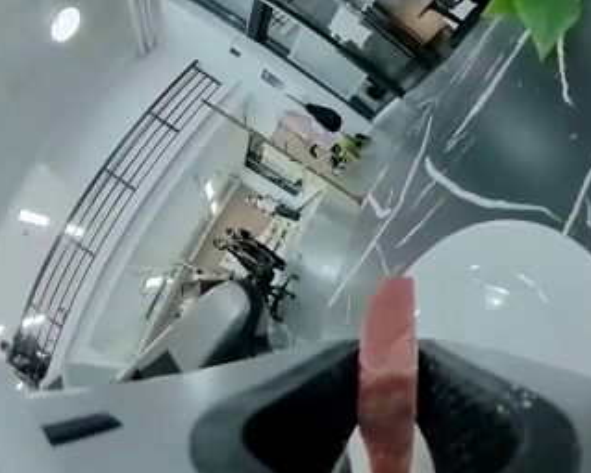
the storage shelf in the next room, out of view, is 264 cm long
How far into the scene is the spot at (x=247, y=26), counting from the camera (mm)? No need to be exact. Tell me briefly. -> It's about 4085 mm away.
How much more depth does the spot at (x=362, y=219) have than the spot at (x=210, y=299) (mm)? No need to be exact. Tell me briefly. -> by 199 mm
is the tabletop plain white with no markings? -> no, it's dark with white veins
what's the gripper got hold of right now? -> it's holding a flat, reddish-pink piece of something between its dark fingers.
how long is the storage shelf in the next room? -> 264 cm
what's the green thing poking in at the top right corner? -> a plant leaf
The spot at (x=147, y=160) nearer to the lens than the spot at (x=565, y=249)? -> No.
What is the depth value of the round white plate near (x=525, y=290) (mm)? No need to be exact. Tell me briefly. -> Maybe 89 mm.
